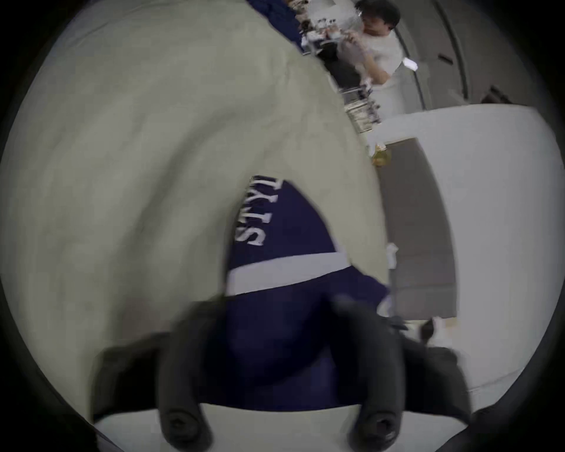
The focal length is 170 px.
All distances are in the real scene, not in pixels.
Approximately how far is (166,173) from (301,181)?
141 mm

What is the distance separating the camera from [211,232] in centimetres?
9.9

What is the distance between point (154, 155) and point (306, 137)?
0.20m

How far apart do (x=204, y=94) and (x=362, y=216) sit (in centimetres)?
41.8

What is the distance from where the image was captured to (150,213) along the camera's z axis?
70mm

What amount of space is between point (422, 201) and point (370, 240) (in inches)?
21.94

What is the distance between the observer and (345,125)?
483 millimetres

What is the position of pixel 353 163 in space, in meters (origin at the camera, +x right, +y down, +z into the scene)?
(0.203, -0.182, 0.432)

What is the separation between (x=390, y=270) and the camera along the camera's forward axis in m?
0.70

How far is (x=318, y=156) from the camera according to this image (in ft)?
0.77

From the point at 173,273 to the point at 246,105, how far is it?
0.15 meters

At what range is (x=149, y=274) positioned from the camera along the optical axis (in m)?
0.07

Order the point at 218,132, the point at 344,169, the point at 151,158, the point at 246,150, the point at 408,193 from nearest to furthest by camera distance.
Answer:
1. the point at 151,158
2. the point at 218,132
3. the point at 246,150
4. the point at 344,169
5. the point at 408,193

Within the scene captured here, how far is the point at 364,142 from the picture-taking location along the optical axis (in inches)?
33.02

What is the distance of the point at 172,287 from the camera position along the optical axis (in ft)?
0.25

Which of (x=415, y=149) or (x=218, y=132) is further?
(x=415, y=149)

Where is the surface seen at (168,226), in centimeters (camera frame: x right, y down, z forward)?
(-6.3, 0.0, 7.8)

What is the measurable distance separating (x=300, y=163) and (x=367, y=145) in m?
0.89

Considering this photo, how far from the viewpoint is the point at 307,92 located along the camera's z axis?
0.850 ft

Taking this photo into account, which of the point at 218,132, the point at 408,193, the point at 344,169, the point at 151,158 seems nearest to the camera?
the point at 151,158

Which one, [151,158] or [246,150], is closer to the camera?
[151,158]

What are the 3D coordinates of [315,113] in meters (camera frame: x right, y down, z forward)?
(0.061, -0.213, 0.264)

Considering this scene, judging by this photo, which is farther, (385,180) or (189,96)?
(385,180)
